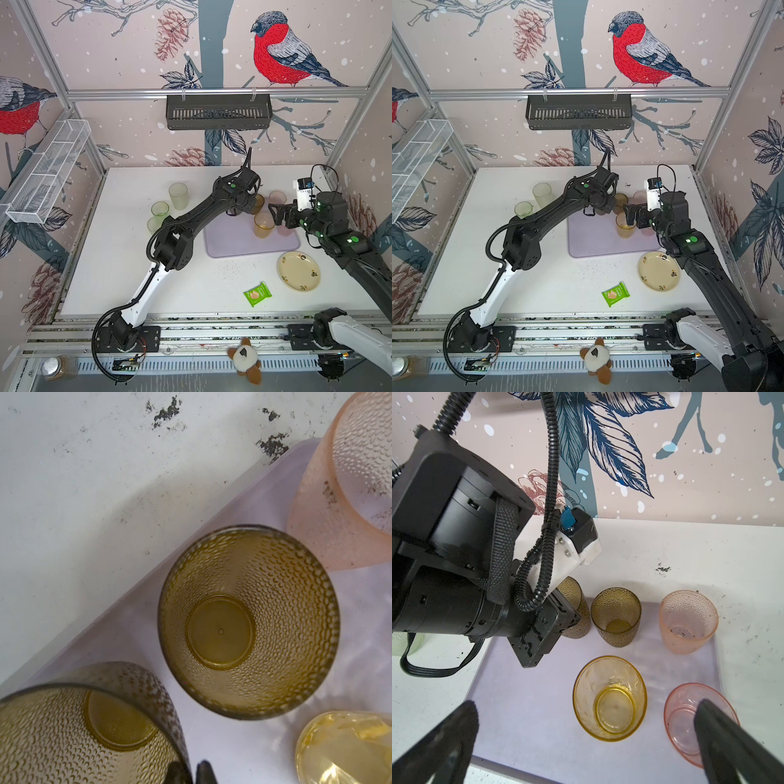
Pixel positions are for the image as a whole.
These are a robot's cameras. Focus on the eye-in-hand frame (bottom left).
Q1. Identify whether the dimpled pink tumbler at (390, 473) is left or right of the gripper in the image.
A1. right

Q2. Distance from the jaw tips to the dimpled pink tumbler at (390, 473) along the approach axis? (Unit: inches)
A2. about 4.5in

